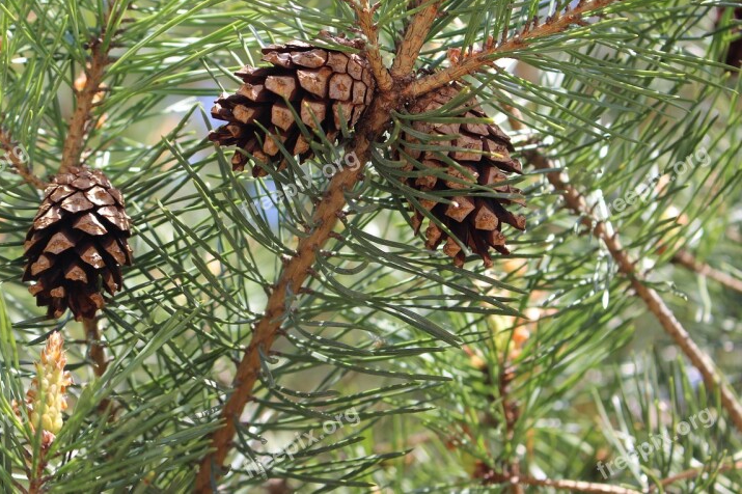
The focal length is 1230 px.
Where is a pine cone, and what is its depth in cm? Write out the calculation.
Pixel: (467, 173)
Edges: (438, 90), (486, 265)
Span in the image = sqrt((486 - 438)^2 + (265 - 90)^2) = 181 px
Real span: about 4.8 cm
Distance = focal length * real span / span in the image = 1230 * 4.8 / 181 = 32.6 cm
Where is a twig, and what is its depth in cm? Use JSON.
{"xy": [348, 182], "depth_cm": 33.8}
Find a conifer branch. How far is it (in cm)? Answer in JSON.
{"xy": [516, 40], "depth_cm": 32.2}
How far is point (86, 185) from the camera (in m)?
0.34
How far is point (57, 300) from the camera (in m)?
0.33
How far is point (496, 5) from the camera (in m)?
0.32
